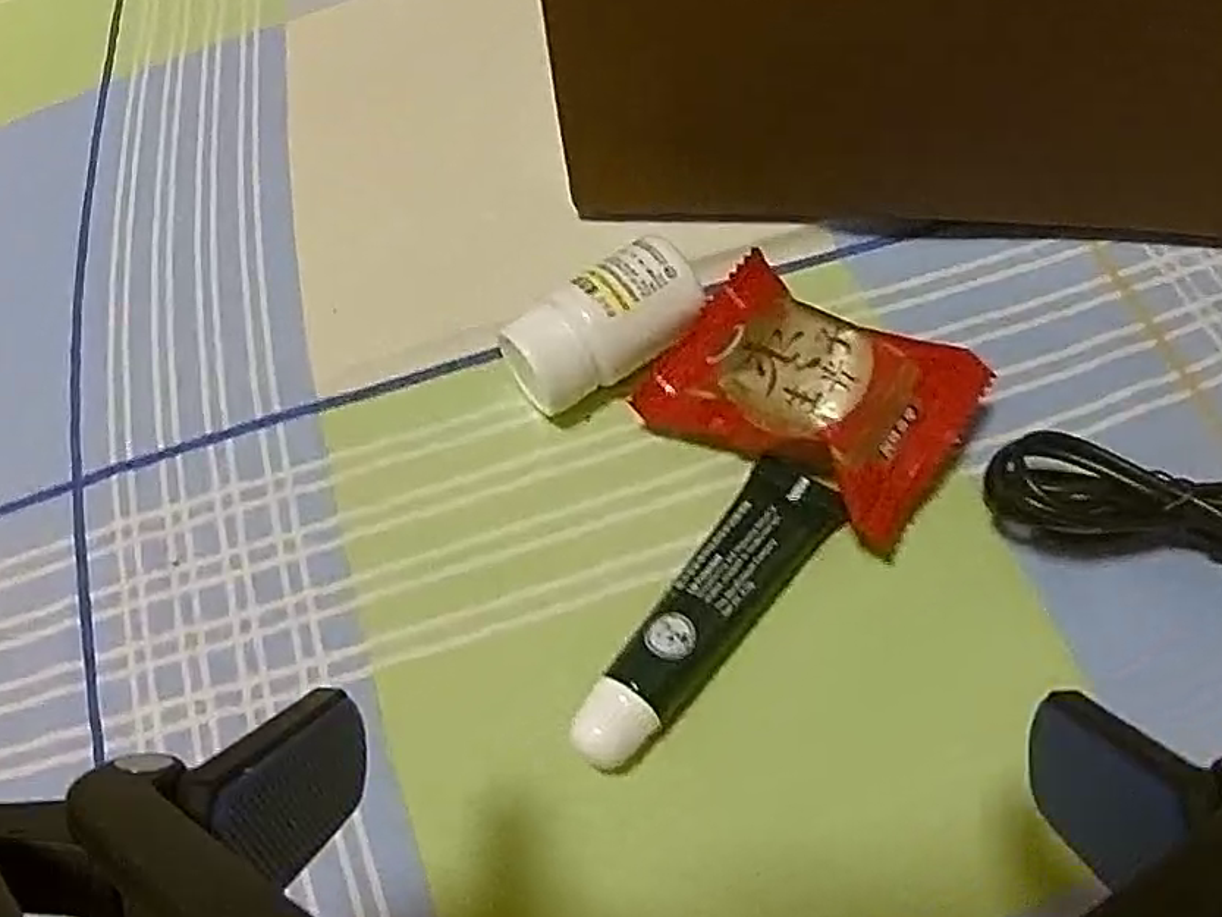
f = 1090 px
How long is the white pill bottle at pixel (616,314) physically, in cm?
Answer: Around 4.9 cm, longest side.
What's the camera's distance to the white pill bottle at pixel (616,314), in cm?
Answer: Approximately 25.5 cm.
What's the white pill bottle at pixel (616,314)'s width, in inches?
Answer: Looks like 1.0 in.
